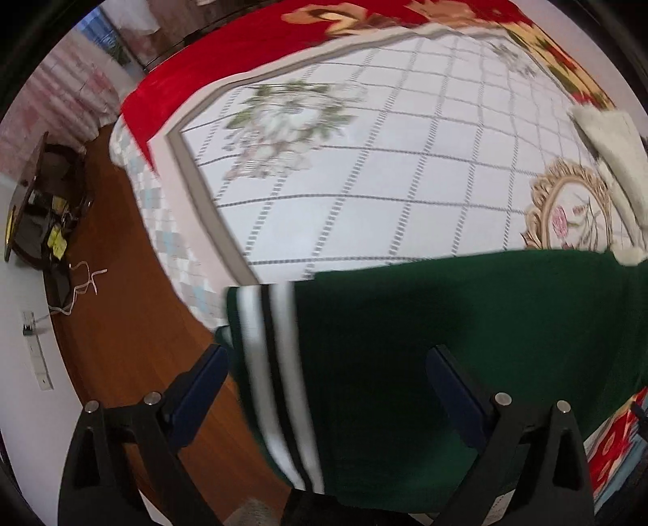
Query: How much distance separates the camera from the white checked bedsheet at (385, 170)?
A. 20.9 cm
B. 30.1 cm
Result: A
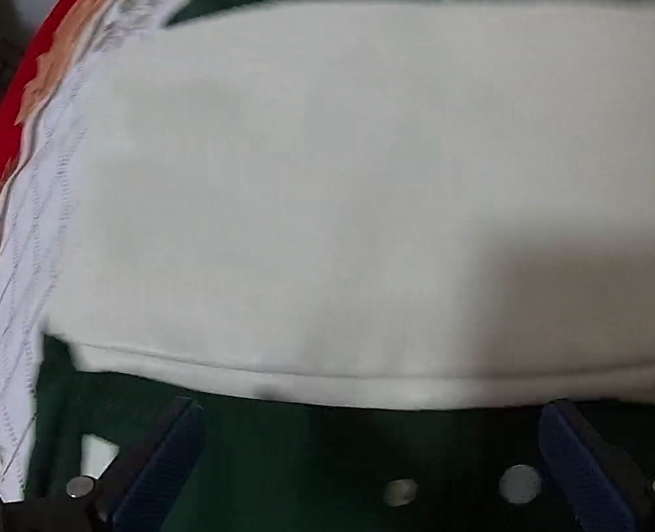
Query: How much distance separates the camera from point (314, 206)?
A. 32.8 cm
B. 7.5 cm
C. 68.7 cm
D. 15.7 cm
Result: D
